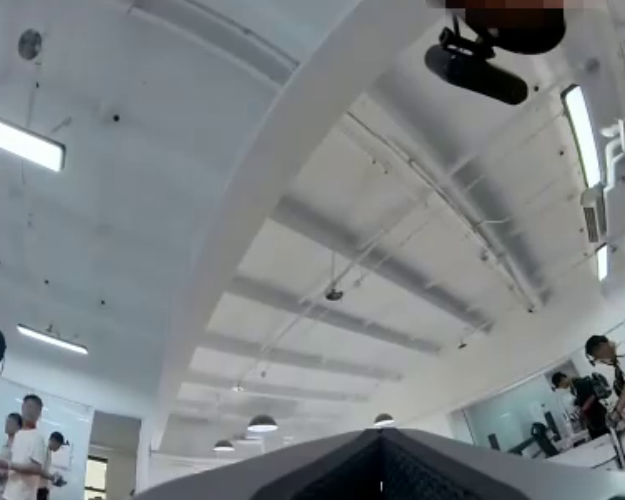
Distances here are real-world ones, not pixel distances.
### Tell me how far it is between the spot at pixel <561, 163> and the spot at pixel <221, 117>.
11.8 ft.

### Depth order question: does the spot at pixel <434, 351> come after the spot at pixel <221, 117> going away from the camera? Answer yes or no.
Yes.

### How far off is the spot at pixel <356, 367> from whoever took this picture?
18.5 ft.

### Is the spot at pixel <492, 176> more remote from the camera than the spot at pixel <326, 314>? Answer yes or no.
No.

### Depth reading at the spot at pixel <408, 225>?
9.8 ft.

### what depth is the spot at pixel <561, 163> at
6.8 ft.

